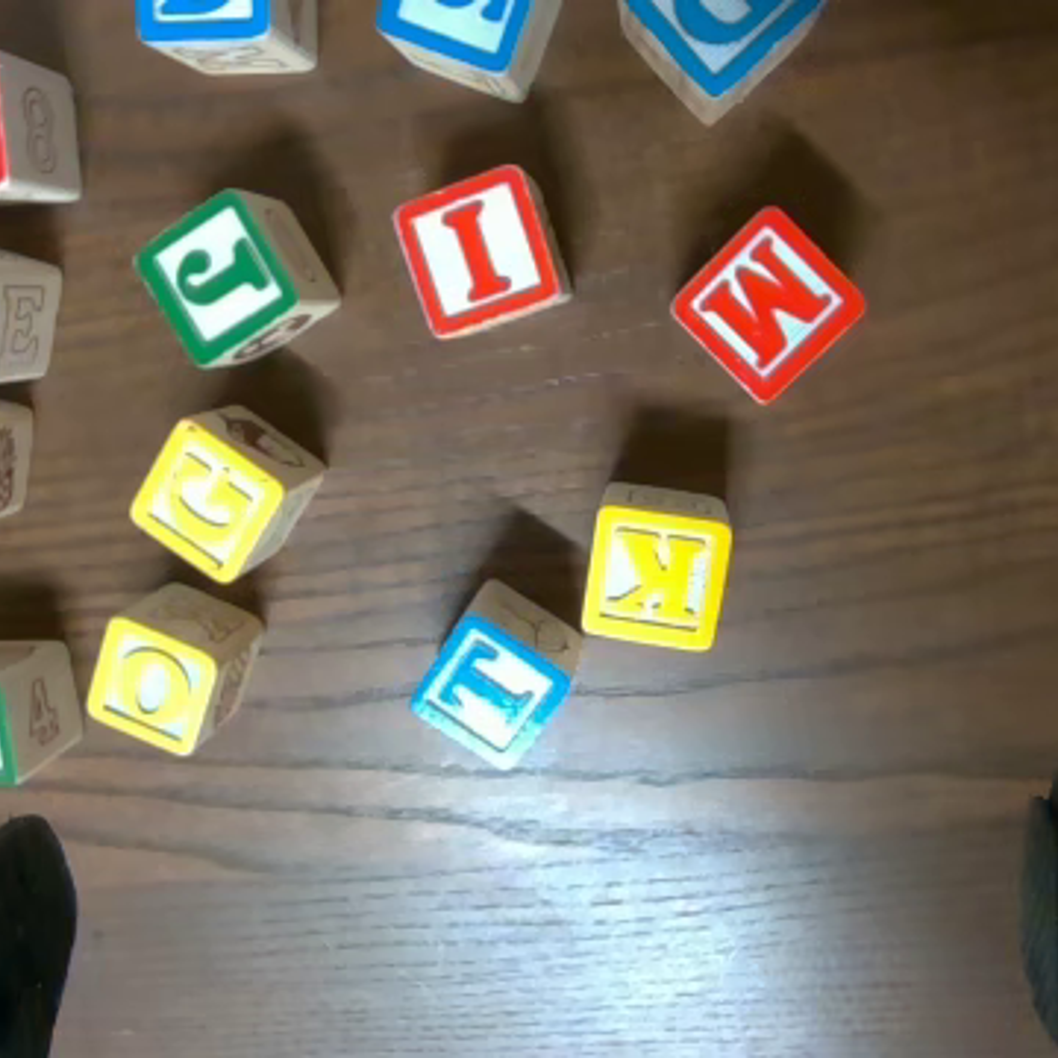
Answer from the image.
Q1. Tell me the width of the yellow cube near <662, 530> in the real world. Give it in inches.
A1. Approx. 1.2 in

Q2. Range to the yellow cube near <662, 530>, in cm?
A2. Approx. 21.2 cm

